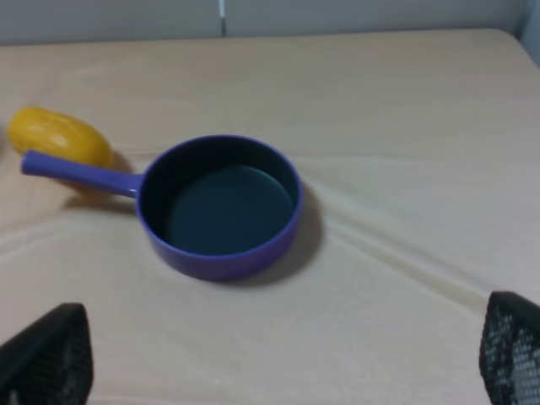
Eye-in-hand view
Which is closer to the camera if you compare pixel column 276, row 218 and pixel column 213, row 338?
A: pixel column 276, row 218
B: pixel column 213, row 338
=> B: pixel column 213, row 338
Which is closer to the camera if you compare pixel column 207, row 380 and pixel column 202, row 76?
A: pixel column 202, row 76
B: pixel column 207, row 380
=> B: pixel column 207, row 380
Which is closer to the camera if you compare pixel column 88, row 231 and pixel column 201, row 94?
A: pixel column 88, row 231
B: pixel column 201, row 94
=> A: pixel column 88, row 231
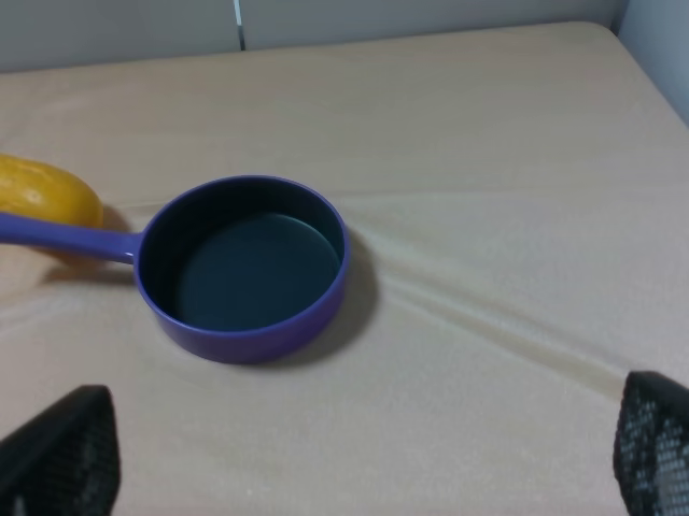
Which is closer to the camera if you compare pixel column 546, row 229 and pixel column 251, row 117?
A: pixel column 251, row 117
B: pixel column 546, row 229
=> B: pixel column 546, row 229
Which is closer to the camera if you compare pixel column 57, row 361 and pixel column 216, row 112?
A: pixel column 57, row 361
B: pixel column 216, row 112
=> A: pixel column 57, row 361
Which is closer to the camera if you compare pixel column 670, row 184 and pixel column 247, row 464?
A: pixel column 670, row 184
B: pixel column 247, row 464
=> B: pixel column 247, row 464
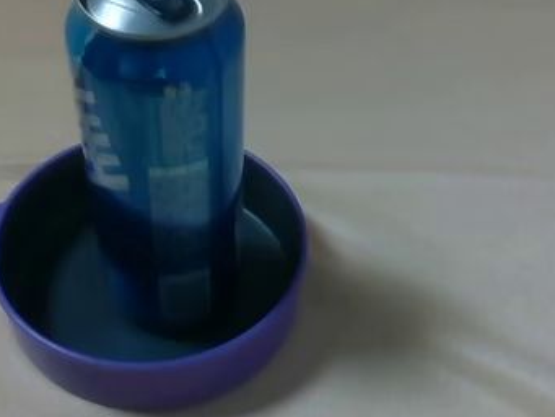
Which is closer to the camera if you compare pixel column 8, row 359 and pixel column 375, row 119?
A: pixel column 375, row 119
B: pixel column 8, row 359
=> B: pixel column 8, row 359
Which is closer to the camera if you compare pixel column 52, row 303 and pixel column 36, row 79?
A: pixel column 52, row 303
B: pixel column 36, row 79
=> A: pixel column 52, row 303
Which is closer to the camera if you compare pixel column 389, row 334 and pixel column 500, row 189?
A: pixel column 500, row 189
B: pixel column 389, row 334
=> B: pixel column 389, row 334
